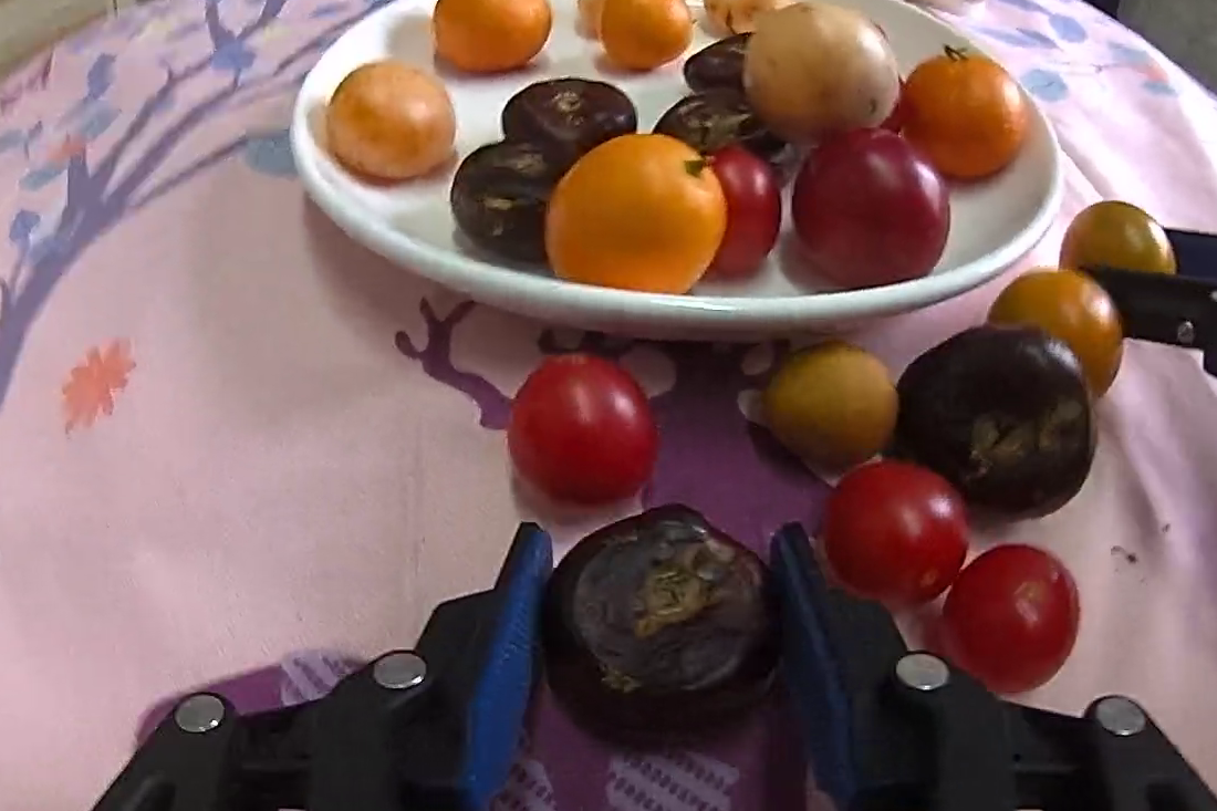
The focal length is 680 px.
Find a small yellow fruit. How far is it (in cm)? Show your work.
Position in the image: (829, 401)
Endpoints: (794, 455), (873, 354)
Size in pixels = √((873 - 794)² + (455 - 354)²) = 128 px
Actual size ≈ 2.7 cm
Distance = focal length × actual size / size in pixels = 680 × 2.7 / 128 = 14.3 cm
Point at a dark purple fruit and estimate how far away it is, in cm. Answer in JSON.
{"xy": [663, 622], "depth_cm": 10.5}
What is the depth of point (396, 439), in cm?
14.6
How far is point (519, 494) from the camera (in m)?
0.140
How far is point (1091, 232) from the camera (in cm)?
16.3
